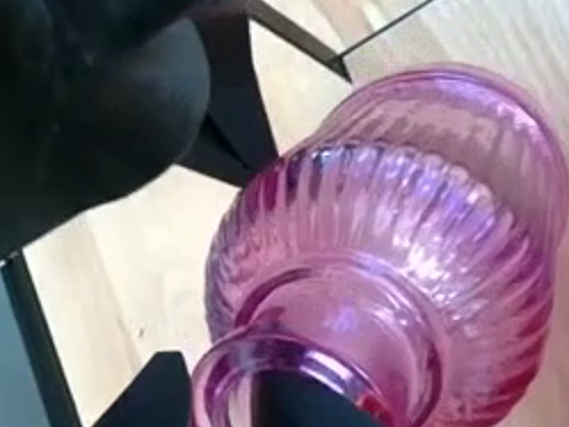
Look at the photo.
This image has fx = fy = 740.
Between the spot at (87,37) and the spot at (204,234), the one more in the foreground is the spot at (87,37).
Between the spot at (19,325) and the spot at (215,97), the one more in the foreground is the spot at (215,97).
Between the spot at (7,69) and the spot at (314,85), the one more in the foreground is the spot at (7,69).
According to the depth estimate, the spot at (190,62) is 7.5 centimeters from the camera.
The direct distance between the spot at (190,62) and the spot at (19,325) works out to 37.2 centimeters.
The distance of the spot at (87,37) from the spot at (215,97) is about 9.3 centimeters.
